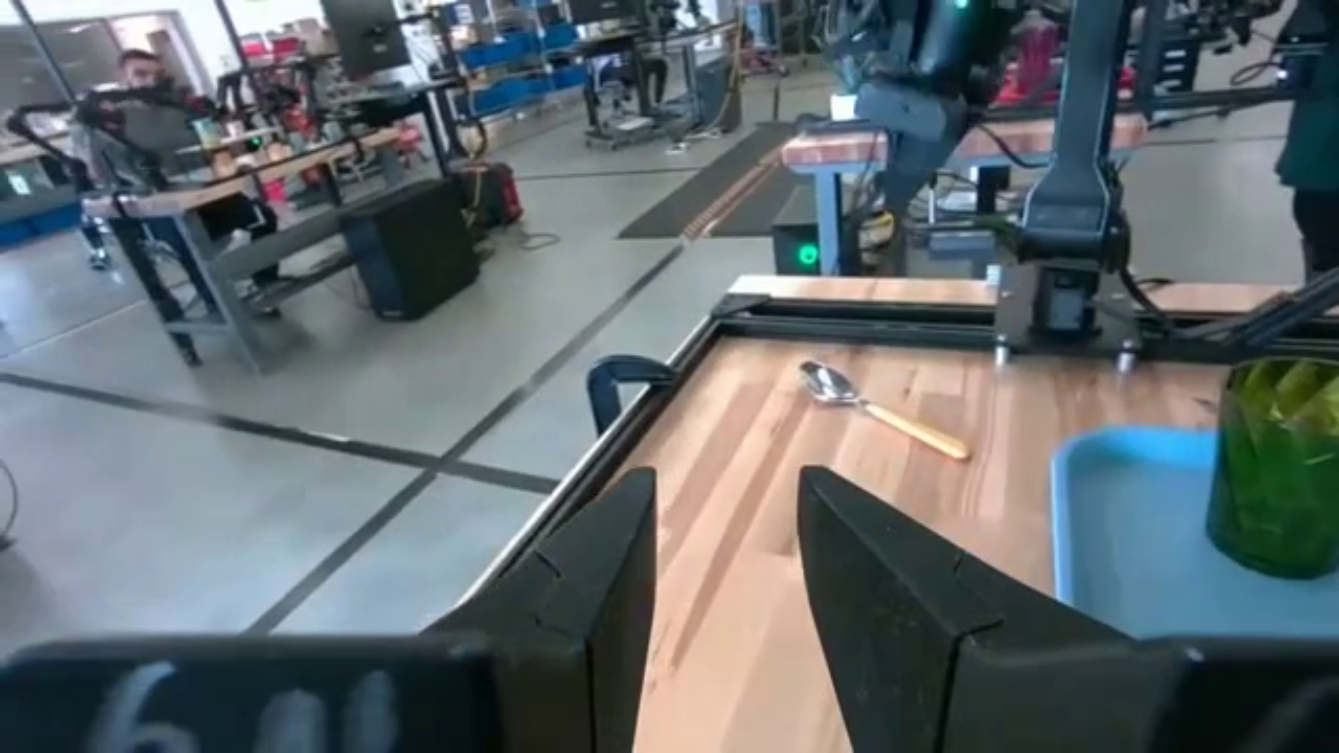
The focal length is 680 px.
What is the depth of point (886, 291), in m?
0.863
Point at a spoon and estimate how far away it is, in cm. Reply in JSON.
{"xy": [829, 385], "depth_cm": 68.2}
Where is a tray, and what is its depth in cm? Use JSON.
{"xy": [1145, 576], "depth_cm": 43.2}
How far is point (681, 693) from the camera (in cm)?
41.6
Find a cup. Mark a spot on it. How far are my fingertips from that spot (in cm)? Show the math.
Where the fingertips would meet: at (736, 501), depth: about 11.0 cm
Cup: at (1271, 526), depth: about 40.1 cm
Forward = object depth - fingertip depth = 40.1 - 11.0 = 29.1 cm
Right of the fingertips: about 34.8 cm
Down from the fingertips: about 6.7 cm
Distance = sqrt(forward^2 + right^2 + down^2) = sqrt(29.1^2 + 34.8^2 + 6.7^2) = 45.9 cm
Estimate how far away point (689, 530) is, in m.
0.542
